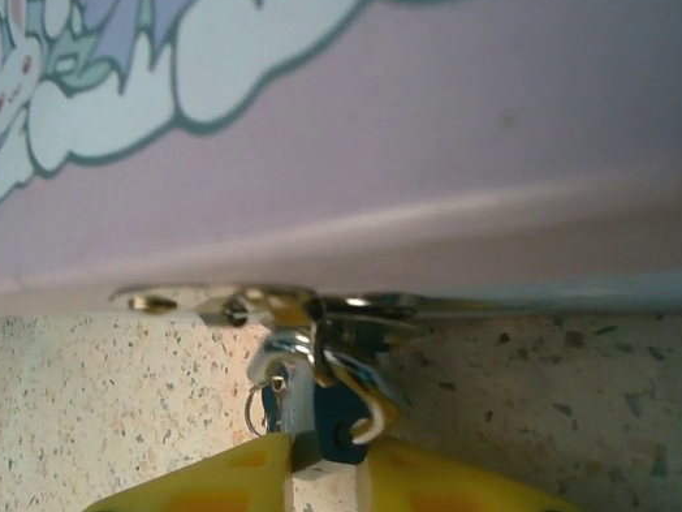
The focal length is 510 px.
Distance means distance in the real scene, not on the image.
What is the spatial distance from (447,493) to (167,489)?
1.53 inches

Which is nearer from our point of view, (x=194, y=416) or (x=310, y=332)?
(x=310, y=332)

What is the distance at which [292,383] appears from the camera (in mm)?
87

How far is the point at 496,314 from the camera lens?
0.289ft

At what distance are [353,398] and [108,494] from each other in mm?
118

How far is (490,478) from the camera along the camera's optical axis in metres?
0.072

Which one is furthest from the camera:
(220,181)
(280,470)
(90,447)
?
(90,447)

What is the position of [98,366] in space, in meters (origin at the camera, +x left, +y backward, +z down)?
(0.084, -0.170, 0.038)

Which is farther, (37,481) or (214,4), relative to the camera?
(37,481)

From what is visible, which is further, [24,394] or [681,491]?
[24,394]

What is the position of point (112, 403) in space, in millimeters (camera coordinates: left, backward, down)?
(74, -161, 48)

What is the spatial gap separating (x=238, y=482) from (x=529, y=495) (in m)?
0.039

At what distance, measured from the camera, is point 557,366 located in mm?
87

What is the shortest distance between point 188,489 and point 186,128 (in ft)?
0.183

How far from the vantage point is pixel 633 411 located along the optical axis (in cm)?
7.9

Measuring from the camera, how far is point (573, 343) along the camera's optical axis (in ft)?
0.282

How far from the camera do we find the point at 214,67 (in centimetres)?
3.3

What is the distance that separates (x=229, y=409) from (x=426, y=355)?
2.26 inches

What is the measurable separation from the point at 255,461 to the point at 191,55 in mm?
64

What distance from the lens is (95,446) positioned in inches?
6.40

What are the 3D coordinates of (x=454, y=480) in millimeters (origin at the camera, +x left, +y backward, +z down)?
(-16, -72, 32)

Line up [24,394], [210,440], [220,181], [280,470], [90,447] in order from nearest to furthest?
1. [220,181]
2. [280,470]
3. [210,440]
4. [90,447]
5. [24,394]

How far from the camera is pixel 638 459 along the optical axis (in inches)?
3.06
